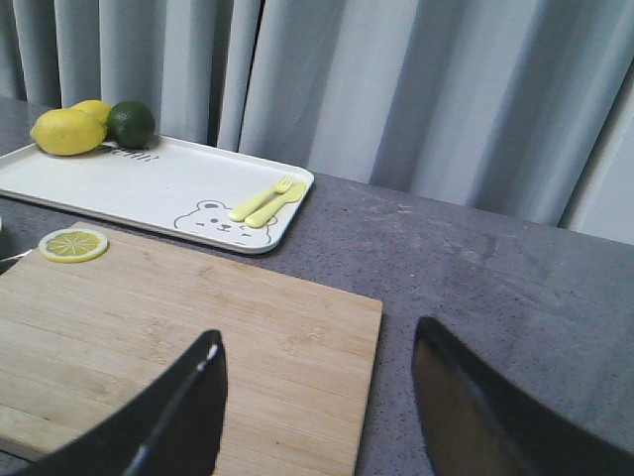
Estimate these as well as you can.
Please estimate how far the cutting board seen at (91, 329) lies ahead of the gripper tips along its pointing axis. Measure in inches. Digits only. 8.9
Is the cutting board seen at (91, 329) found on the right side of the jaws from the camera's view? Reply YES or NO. NO.
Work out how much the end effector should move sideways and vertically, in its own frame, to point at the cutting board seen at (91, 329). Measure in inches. 6.9 to the left and 5.3 down
